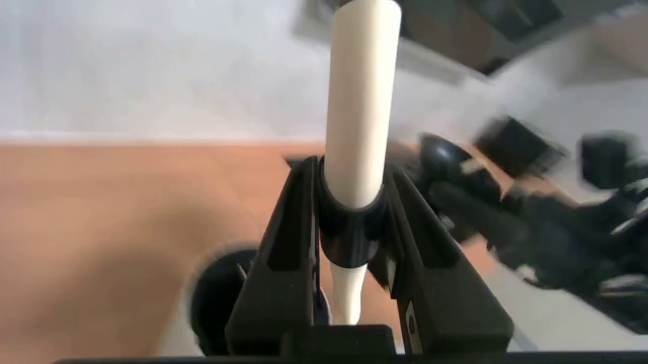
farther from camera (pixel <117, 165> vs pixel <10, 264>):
pixel <117, 165>
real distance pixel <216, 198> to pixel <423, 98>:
984 mm
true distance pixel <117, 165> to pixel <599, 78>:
2057 mm
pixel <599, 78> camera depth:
1589 mm
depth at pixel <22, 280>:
401 mm
